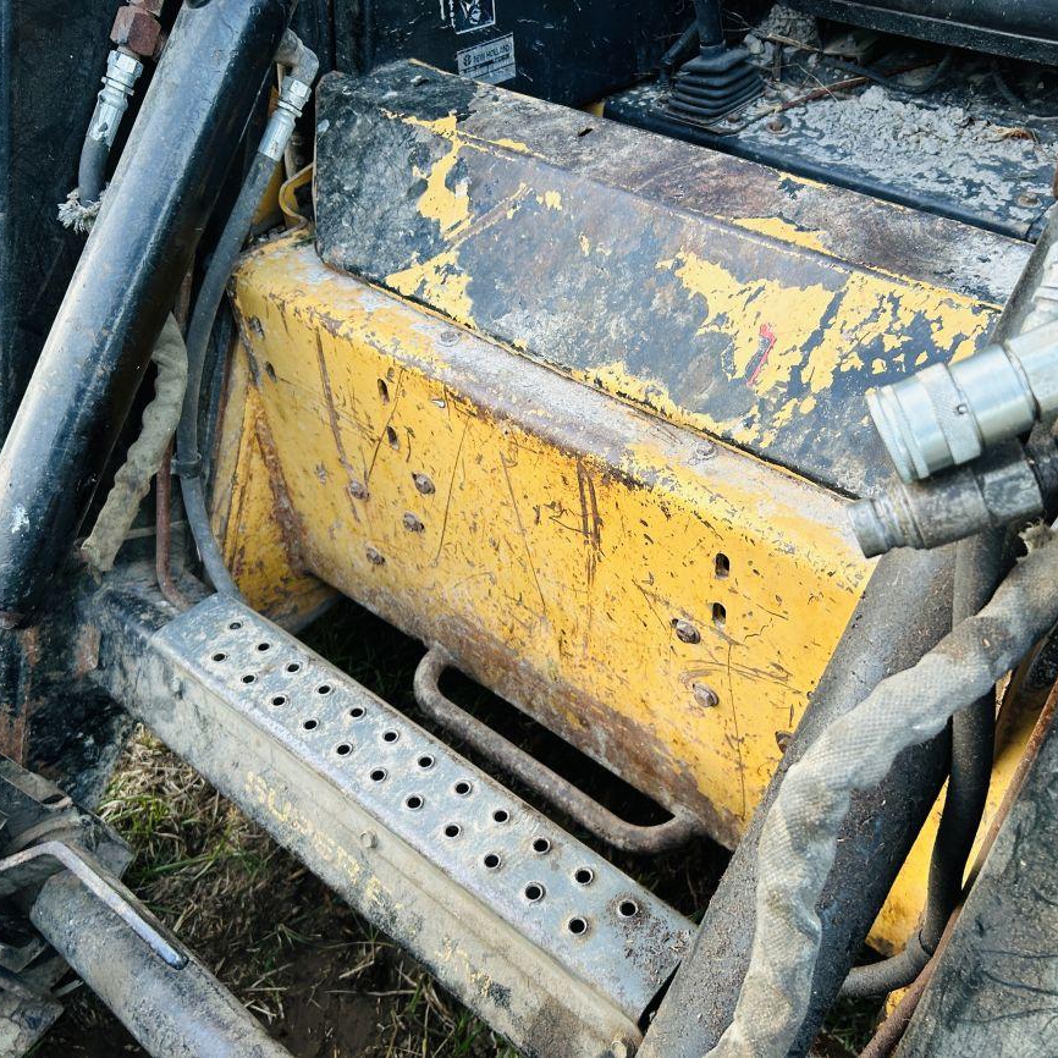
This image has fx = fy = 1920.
Question: Camera distance of the metal cover plate at 440,803 (m)? No need to be exact. Digits only.
Answer: 1.4

Question: Test: the hydraulic hose at 218,290 width greater than 0.01 metres? Reply YES or NO.
Answer: YES.

Question: What distance separates the hydraulic hose at 218,290 from the camera (m)? No need to be exact. Digits only.
Answer: 1.6

